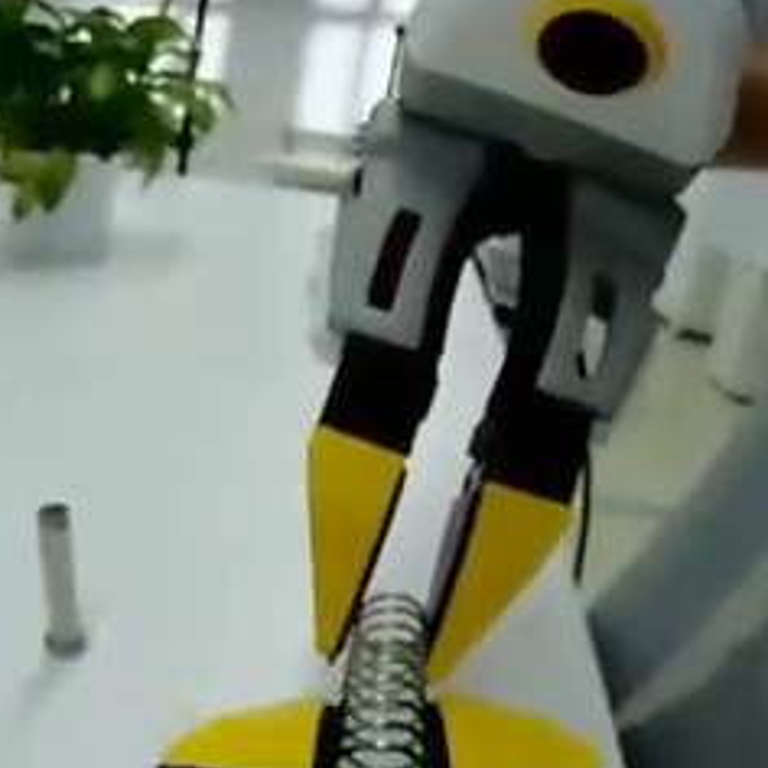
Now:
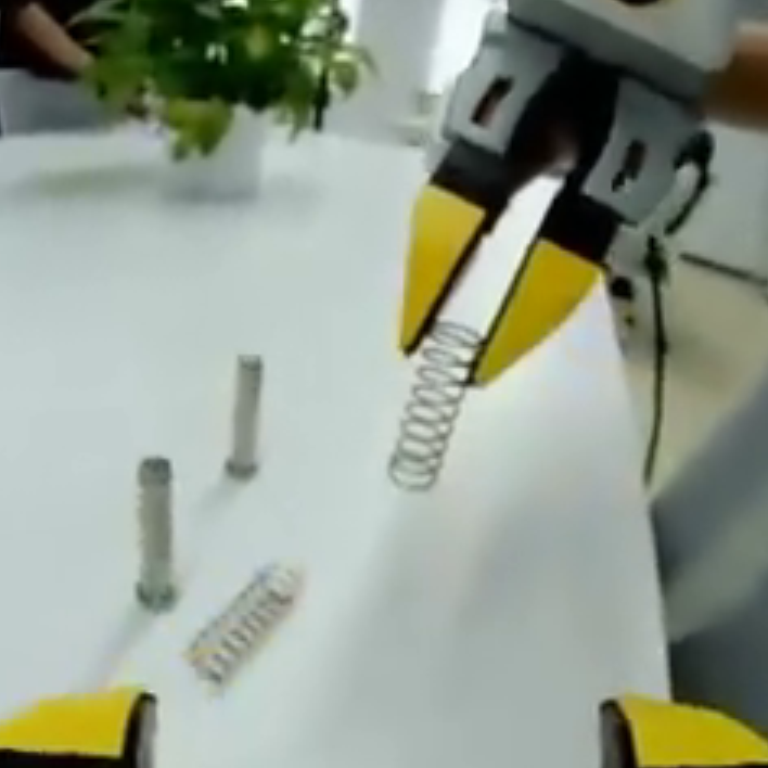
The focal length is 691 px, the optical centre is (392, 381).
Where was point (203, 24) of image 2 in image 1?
[43, 63]
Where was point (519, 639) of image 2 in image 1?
out of view
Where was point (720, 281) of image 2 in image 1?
hidden
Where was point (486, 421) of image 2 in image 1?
hidden
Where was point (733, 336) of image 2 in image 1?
hidden
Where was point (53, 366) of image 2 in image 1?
out of view
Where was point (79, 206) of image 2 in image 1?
out of view
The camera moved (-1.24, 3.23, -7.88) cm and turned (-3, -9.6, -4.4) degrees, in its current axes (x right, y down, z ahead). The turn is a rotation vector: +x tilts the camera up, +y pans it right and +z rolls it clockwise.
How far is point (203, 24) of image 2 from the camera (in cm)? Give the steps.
Match in image 1: (43, 63)
Lens distortion: too large to triangulate
Estimated depth: about 75.4 cm
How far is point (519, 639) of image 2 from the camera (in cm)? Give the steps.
Match in image 1: out of view, so can't triangulate
Estimated depth: about 24.7 cm
